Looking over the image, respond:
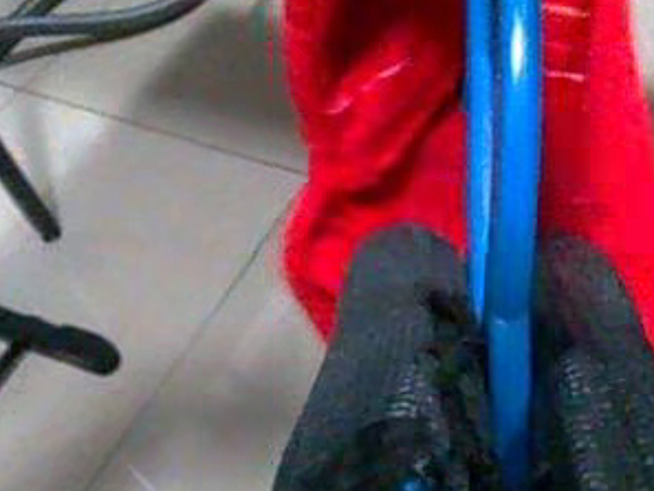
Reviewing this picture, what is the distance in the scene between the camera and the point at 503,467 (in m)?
0.070

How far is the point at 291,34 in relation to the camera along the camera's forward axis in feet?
0.436

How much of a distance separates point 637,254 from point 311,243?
5.1 centimetres

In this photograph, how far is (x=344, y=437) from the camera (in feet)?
0.203

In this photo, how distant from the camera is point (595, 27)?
97 millimetres

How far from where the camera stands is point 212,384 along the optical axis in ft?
3.285

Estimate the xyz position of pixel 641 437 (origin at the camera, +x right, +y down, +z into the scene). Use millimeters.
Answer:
(22, 13, 62)

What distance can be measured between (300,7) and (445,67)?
0.023 metres

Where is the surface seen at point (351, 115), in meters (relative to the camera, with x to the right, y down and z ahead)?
(0.003, -0.018, 0.126)

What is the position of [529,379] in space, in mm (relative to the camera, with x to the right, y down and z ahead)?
(16, 11, 72)

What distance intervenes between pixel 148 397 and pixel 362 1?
0.938 metres

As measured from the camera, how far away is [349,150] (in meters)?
0.129

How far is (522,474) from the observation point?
6.9cm

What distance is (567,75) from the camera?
101mm

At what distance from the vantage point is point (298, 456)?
65 millimetres

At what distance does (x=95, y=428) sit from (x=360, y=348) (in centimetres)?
98.5

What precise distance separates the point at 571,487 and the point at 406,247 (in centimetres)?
2.7
